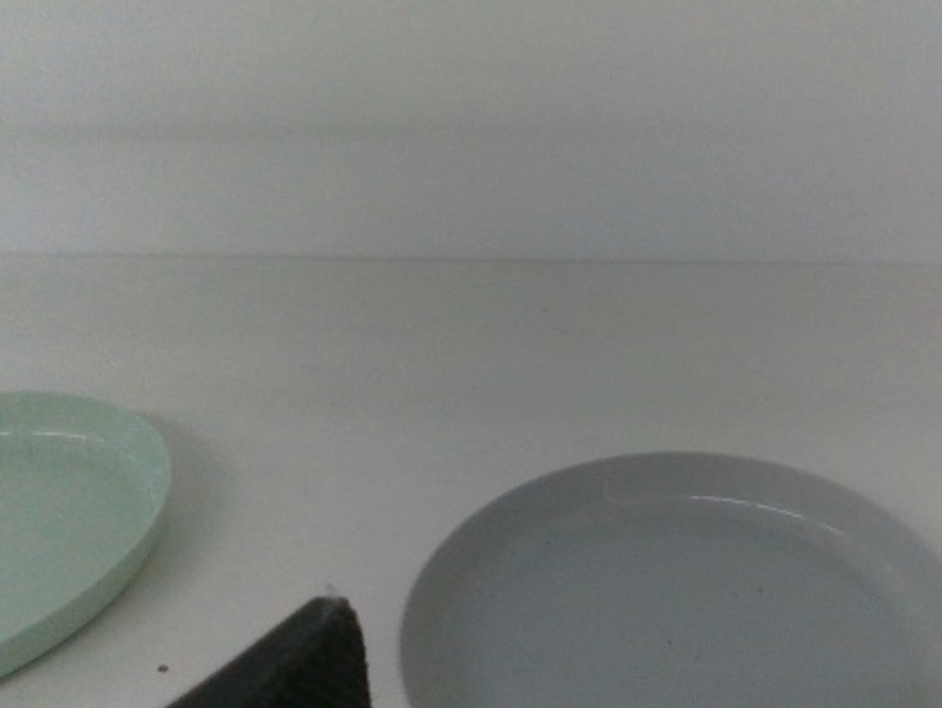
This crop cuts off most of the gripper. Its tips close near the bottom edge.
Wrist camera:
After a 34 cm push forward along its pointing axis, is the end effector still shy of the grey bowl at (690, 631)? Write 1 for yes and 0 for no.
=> 0
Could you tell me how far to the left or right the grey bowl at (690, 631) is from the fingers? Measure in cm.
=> 1.5 to the right
